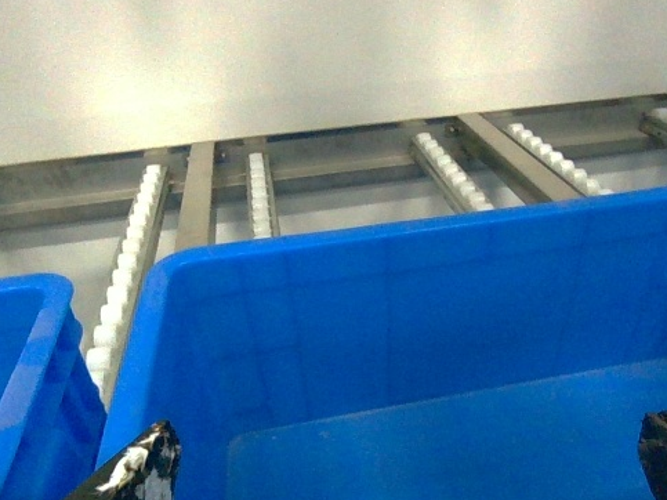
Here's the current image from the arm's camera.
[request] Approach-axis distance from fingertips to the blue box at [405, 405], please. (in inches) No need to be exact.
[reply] It's 10 in.
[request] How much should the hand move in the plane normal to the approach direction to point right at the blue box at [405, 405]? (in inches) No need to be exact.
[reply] Move 1 in right and 8 in down.
